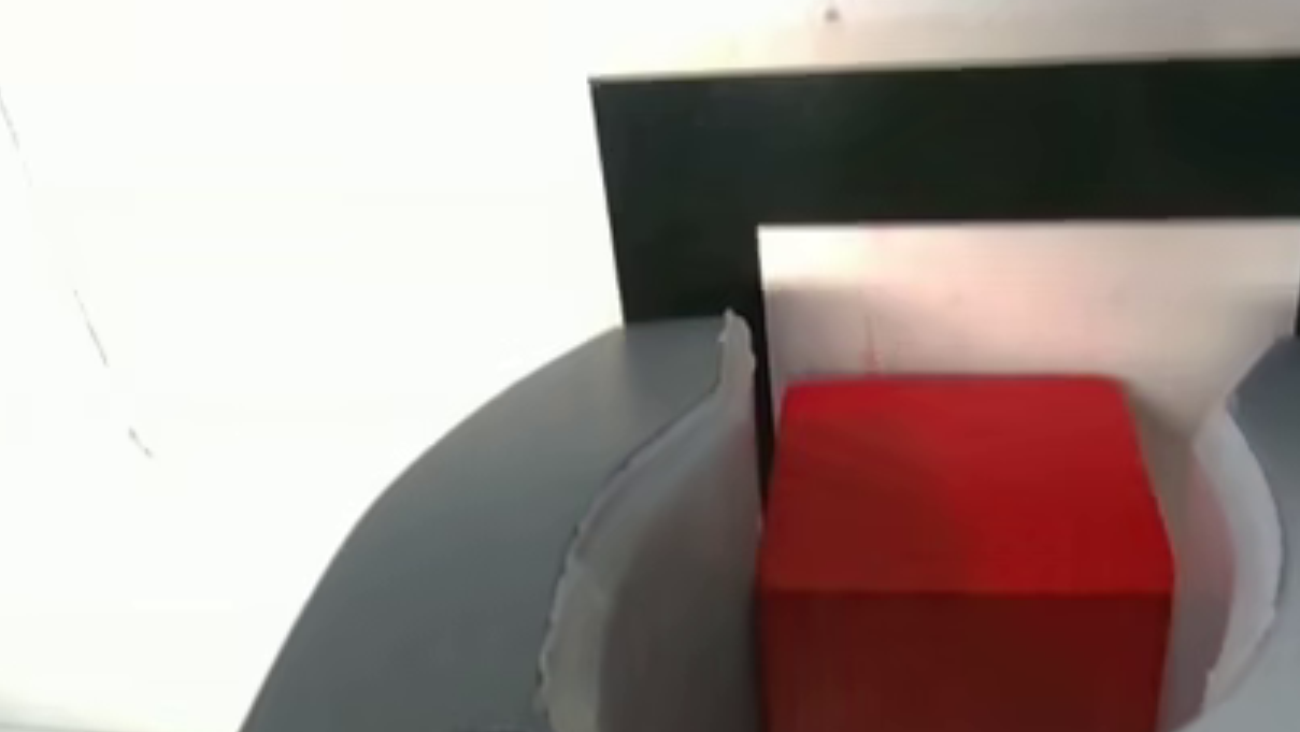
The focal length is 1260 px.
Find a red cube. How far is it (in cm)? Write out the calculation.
Pixel: (966, 549)
Edges: (759, 606), (1168, 584)
Span in pixels = sqrt((1168 - 759)^2 + (606 - 584)^2) = 410 px
Real span ≈ 3.9 cm
Depth = focal length * real span / span in pixels = 1260 * 3.9 / 410 = 12.0 cm
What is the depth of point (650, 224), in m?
0.15
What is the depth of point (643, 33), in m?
0.14
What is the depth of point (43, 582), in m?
0.20
